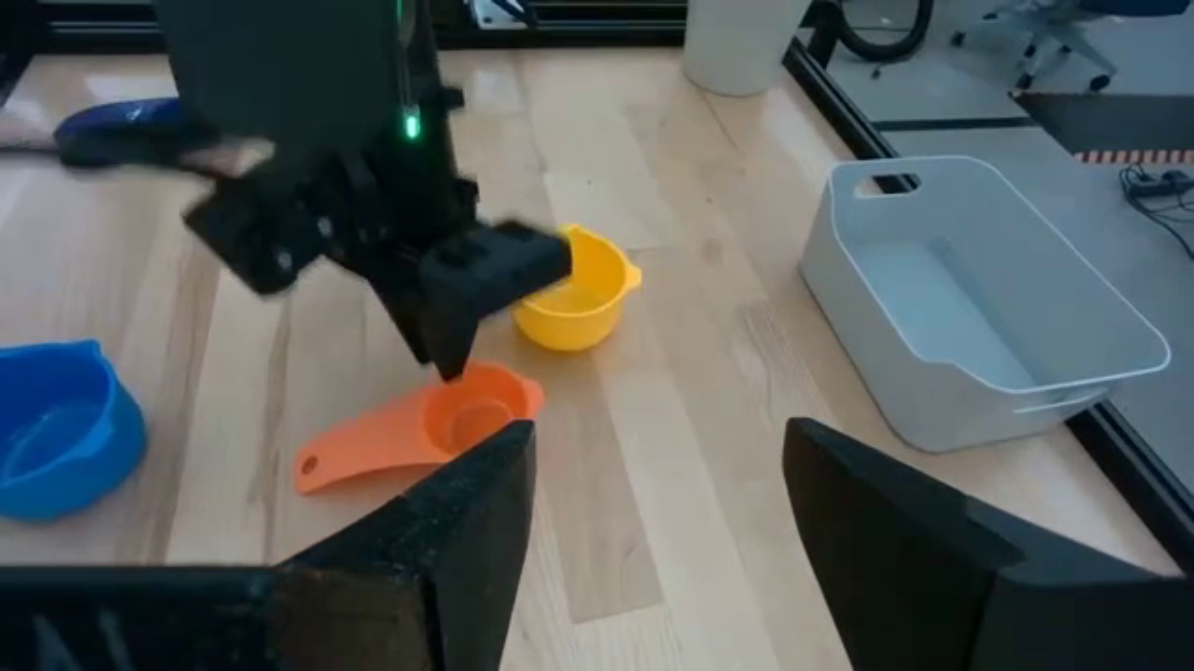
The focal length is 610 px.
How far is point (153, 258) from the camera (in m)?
0.40
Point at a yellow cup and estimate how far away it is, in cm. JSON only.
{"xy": [566, 317], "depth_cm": 35.6}
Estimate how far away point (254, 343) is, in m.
0.37
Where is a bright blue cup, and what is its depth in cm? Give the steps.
Location: (68, 379)
Endpoints: (72, 343), (72, 511)
Size in the image = 511 - 343 = 168 px
True size: about 8.3 cm
Depth = focal length * true size / size in the image = 610 * 8.3 / 168 = 30.1 cm
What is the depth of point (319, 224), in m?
0.23
